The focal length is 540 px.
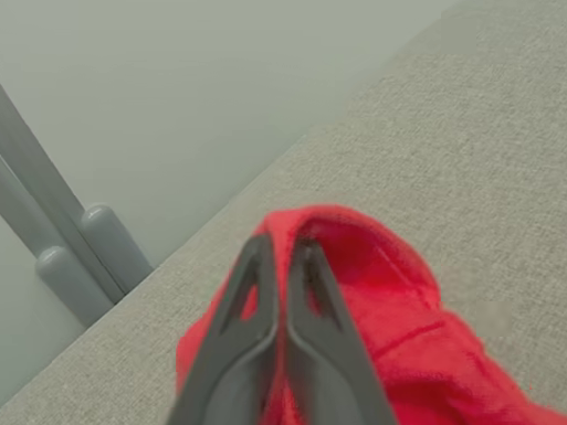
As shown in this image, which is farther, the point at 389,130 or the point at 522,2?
the point at 522,2

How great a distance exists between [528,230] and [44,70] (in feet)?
1.404

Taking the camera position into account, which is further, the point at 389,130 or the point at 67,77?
the point at 67,77

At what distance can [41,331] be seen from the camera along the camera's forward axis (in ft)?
1.824

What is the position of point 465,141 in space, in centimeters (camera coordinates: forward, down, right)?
(31.4, -4.0, 10.4)

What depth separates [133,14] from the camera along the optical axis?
20.98 inches

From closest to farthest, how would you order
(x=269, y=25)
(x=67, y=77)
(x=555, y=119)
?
1. (x=555, y=119)
2. (x=67, y=77)
3. (x=269, y=25)

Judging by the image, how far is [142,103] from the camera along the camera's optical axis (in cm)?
57.2

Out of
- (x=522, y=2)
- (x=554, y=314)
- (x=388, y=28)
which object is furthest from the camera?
(x=388, y=28)

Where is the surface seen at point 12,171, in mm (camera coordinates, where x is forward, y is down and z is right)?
(489, -38, -251)

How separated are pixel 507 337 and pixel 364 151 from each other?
15.2 centimetres

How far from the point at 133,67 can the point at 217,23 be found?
0.118 metres

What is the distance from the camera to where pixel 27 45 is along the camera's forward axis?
1.532ft

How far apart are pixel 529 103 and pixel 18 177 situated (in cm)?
43.0

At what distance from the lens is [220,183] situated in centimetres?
69.6

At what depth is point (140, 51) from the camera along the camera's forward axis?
552mm

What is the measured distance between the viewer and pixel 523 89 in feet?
1.110

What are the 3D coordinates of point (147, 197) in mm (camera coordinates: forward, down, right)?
(616, -17, -157)

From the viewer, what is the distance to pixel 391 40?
0.869m

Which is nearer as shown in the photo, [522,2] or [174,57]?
[522,2]

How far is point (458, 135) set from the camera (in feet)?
1.053

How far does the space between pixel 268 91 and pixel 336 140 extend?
1.216 feet

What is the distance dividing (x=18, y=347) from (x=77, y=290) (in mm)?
81
